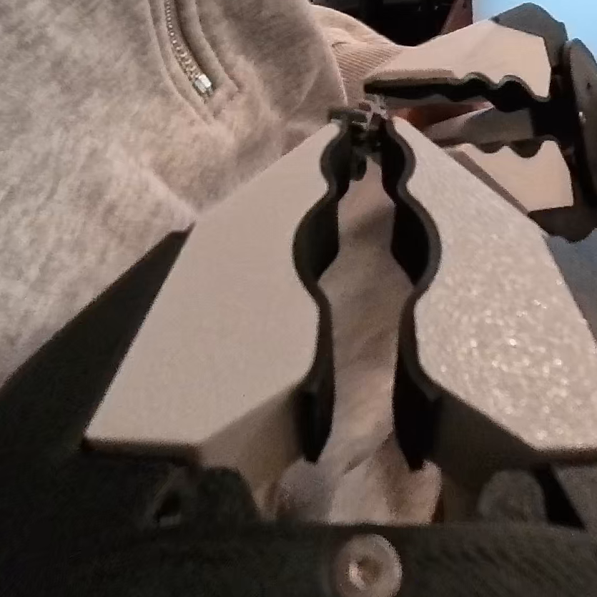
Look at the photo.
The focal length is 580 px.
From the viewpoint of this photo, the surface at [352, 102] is 27.3 centimetres away.
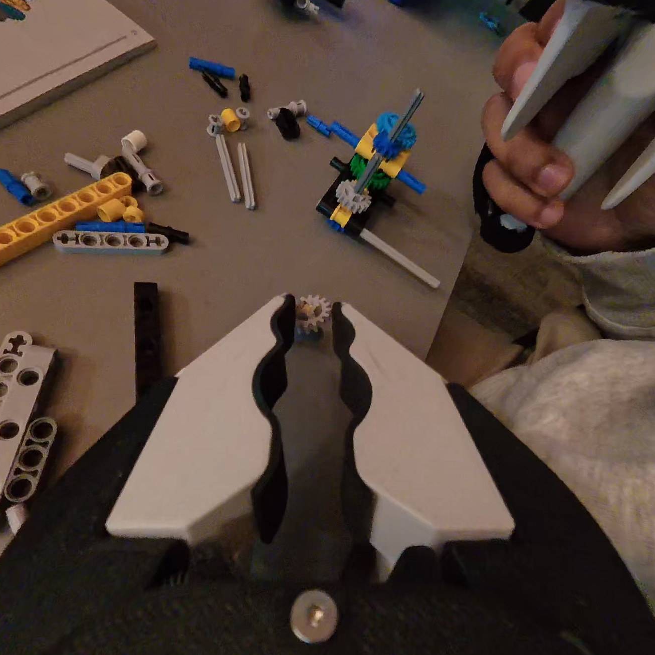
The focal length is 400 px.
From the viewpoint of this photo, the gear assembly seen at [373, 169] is 18.0 centimetres away.
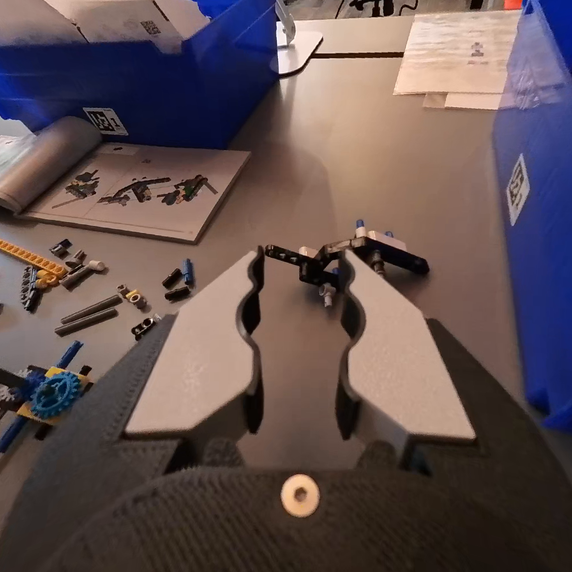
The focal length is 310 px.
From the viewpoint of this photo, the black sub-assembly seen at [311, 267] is 20.2 centimetres away.
